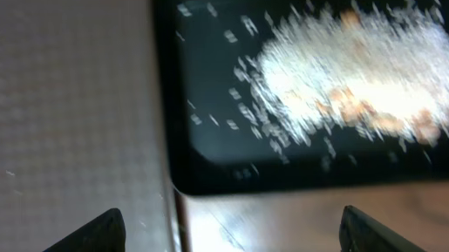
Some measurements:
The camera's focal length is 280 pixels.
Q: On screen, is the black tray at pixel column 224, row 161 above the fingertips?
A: yes
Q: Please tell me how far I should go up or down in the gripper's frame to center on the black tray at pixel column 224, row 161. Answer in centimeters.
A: 7 cm down
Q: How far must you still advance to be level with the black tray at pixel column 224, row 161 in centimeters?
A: around 16 cm
